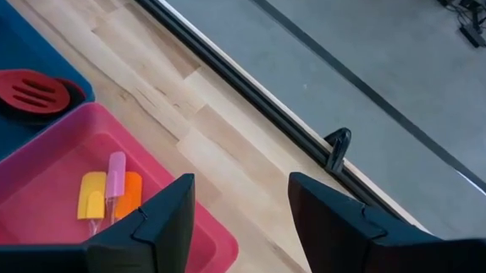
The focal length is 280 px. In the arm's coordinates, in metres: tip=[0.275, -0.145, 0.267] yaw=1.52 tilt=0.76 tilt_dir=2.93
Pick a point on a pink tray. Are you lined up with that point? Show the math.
Pink tray: at (197, 252)
Going straight down, the gripper lands at: (198, 231)
Offset right in the image ~ 0.001 m
Offset up in the image ~ -0.025 m
Image right, in the arm's axes = (cos(yaw), sin(yaw)) = (cos(1.52), sin(1.52)) = (0.051, 0.999)
Image up, in the arm's axes = (-sin(yaw), cos(yaw)) = (-0.999, 0.051)
Move = offset right * image right + offset up * image up = 0.001 * (0.051, 0.999) + (-0.025) * (-0.999, 0.051) = (0.025, 0.000) m
Goal = tip + move = (0.275, -0.145) + (0.025, 0.000) = (0.300, -0.145) m
Length of the move = sqrt(0.025**2 + 0.000**2) = 0.025 m
Lined up (within 0.02 m)? 0.025 >= 0.02, so no
